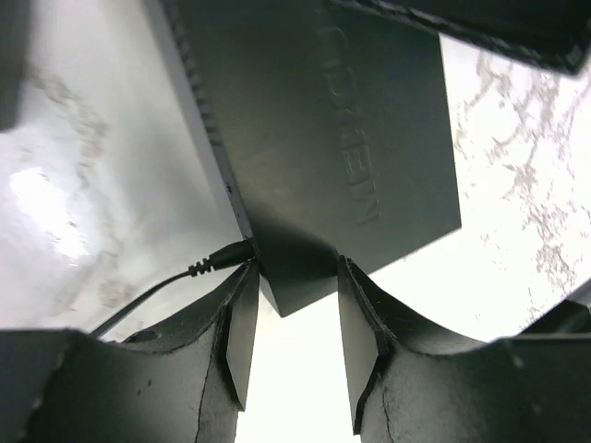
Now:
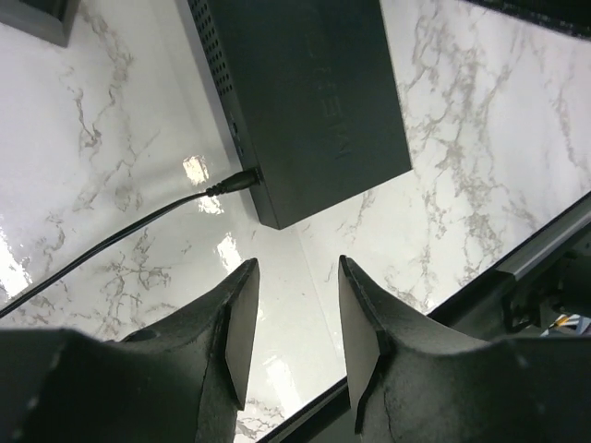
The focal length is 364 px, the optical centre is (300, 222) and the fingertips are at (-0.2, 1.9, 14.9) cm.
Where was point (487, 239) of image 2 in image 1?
[557, 273]
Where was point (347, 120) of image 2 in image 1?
[378, 172]
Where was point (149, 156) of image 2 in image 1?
[136, 241]
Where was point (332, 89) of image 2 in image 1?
[362, 136]
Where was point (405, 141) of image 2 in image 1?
[456, 191]
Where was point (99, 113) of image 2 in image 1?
[69, 200]
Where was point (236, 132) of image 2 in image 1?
[231, 197]
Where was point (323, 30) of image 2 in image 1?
[351, 58]
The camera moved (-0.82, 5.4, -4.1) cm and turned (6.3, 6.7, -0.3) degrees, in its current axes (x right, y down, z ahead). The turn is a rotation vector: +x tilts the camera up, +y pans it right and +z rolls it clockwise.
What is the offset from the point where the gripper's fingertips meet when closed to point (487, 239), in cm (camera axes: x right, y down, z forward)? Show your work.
Match in image 1: (557, 273)
Lens distortion: small
With the camera's turn undone = (557, 273) rotated by (-6.3, -6.7, 0.3) degrees = (502, 311)
Parallax in y = 311 - 239 = 72 px
Pixels from centre = 311 - 222 = 89 px
Depth = (focal length · move down - pixels from centre · move ahead) / parallax = (364 · 5.4 - 89 · (-4.1)) / 72 = (1965.6 - (-364.9)) / 72 = 2330.5 / 72 = 32.4 cm
Right of the camera = (x - centre x) · depth / focal length = (487 - 300) · 32.4 / 364 = 16.6 cm
Down from the camera = (y - centre y) · depth / focal length = (239 - 222) · 32.4 / 364 = 1.5 cm
Offset = (right, down, depth) - fingertips = (16.6, 1.5, 32.4) - (-0.2, 1.9, 14.9) = (16.8, -0.4, 17.5) cm
Between the fingers? no
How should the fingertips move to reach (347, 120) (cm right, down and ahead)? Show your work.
Match in image 1: (378, 172)
Lens distortion: small
With the camera's turn undone = (378, 172) rotated by (-6.3, -6.7, 0.3) degrees = (334, 213)
Parallax in y = 213 - 120 = 93 px
Pixels from centre = 213 - 222 = -9 px
Depth = (focal length · move down - pixels from centre · move ahead) / parallax = (364 · 5.4 - (-9) · (-4.1)) / 93 = (1965.6 - 36.9) / 93 = 1928.7 / 93 = 20.7 cm
Right of the camera = (x - centre x) · depth / focal length = (347 - 300) · 20.7 / 364 = 2.7 cm
Down from the camera = (y - centre y) · depth / focal length = (120 - 222) · 20.7 / 364 = -5.8 cm
Offset = (right, down, depth) - fingertips = (2.7, -5.8, 20.7) - (-0.2, 1.9, 14.9) = (2.9, -7.7, 5.8) cm
Between the fingers? no
